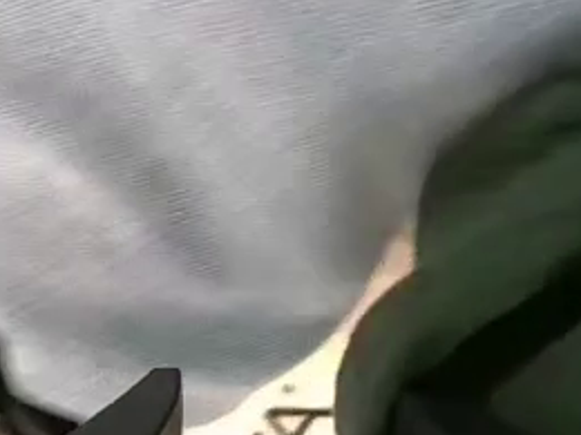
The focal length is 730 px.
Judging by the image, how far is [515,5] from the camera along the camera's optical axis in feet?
0.364

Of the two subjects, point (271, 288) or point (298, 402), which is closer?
point (271, 288)

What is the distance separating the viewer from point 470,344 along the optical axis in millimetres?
105

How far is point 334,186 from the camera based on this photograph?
0.410 ft

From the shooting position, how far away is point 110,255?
0.129 metres

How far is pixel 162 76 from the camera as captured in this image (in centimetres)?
11.6

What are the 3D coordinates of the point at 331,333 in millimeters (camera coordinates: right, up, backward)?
(8, -24, -151)

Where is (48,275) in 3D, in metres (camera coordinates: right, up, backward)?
(-0.045, -0.011, -0.129)

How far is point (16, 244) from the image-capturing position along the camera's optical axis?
0.128 m

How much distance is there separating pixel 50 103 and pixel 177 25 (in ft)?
0.088

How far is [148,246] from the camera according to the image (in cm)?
12.9

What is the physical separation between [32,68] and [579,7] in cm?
8.4

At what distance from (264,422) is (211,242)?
0.383 ft

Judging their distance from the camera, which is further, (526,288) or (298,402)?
(298,402)

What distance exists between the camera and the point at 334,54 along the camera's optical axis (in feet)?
0.365

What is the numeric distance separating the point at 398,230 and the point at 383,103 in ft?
0.101

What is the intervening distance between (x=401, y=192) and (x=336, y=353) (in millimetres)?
98

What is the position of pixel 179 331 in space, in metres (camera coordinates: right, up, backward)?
(-0.021, -0.022, -0.136)

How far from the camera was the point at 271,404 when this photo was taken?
22.7 centimetres

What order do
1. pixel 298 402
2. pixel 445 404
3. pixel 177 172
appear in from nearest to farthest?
1. pixel 445 404
2. pixel 177 172
3. pixel 298 402

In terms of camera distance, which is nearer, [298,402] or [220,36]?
[220,36]

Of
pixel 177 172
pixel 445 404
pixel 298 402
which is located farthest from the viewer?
pixel 298 402

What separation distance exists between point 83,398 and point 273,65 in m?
0.074
